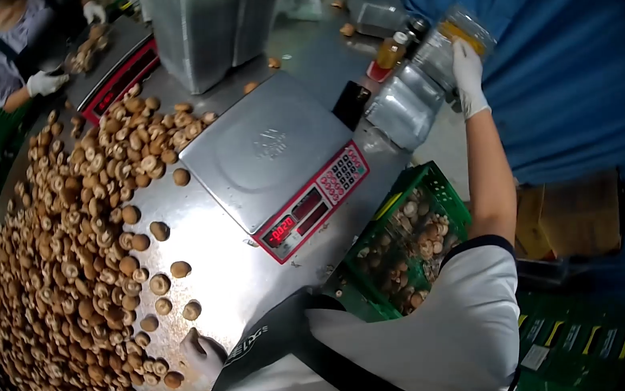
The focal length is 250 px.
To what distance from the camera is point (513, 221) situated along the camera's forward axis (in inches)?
10.45

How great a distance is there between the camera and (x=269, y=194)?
0.45m

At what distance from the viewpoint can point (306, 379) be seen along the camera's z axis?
0.669 feet

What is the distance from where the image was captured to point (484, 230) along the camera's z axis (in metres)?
0.28

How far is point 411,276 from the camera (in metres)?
0.80

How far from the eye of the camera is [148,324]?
425mm

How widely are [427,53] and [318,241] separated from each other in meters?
0.63

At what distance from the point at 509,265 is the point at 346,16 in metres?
0.89

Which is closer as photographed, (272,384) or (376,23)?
(272,384)

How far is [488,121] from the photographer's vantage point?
301 mm

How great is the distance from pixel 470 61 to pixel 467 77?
39 mm

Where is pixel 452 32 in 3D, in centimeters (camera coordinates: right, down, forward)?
(41.4, -47.0, 51.0)

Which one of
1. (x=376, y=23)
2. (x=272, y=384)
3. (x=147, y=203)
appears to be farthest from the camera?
(x=376, y=23)

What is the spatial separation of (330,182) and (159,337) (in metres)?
0.56

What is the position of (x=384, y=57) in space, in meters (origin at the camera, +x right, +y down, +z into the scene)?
(0.198, -0.372, 0.569)

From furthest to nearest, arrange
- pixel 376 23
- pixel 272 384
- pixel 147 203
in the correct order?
pixel 376 23 > pixel 147 203 > pixel 272 384

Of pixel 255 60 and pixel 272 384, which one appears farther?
pixel 255 60

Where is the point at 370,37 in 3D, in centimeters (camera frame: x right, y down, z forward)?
(20.4, -53.9, 70.2)

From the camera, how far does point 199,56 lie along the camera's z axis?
0.40 meters

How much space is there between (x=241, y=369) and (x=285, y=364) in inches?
3.29

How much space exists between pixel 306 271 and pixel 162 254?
0.34 metres

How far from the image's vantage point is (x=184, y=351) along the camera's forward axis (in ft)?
1.37
